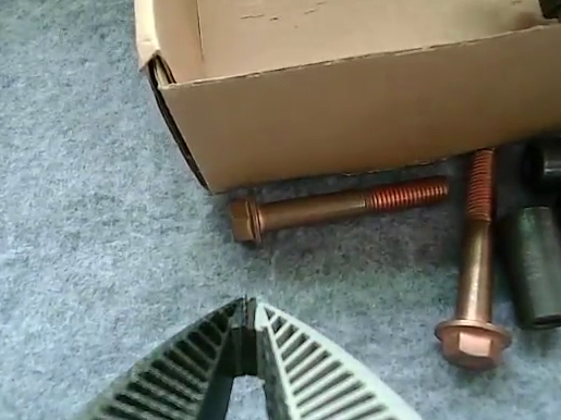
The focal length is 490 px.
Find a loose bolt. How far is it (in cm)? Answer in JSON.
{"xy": [339, 208], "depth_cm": 15.5}
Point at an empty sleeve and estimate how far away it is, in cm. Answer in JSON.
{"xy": [541, 266], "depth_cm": 13.2}
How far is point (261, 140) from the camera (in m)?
0.137
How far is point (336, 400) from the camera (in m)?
0.088
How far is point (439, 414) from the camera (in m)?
0.136
